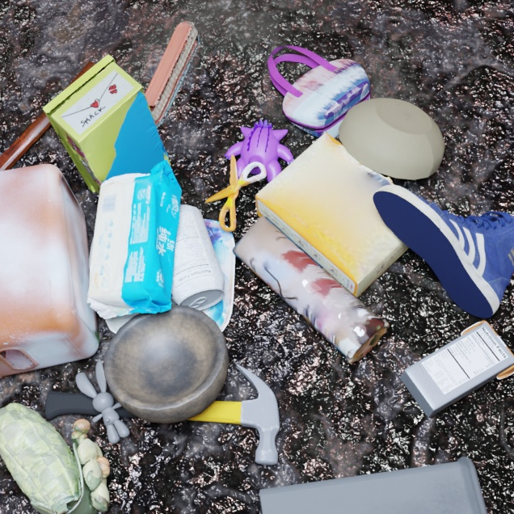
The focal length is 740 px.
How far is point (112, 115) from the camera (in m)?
1.021
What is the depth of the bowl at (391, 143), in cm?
104.4
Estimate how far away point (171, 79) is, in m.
1.163
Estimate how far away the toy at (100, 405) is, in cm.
99.4
